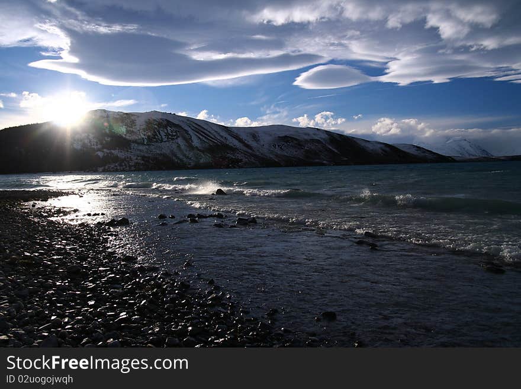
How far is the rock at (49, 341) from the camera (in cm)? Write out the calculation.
Opposite edges: (40, 344), (58, 344)
Physical size: about 29.9 cm
Size in the image = 58 - 40 = 18 px
Focal length: about 310 px
Depth = focal length * physical size / size in the image = 310 * 29.9 / 18 = 514.9 cm
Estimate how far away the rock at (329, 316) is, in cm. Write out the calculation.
Opposite edges: (320, 315), (336, 315)
Physical size: about 32.6 cm
Size in the image = 336 - 320 = 16 px
Depth = focal length * physical size / size in the image = 310 * 32.6 / 16 = 631.6 cm
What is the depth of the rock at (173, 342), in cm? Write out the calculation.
Opposite edges: (164, 344), (180, 344)
Physical size: about 26.9 cm
Size in the image = 180 - 164 = 16 px
Depth = focal length * physical size / size in the image = 310 * 26.9 / 16 = 521.2 cm
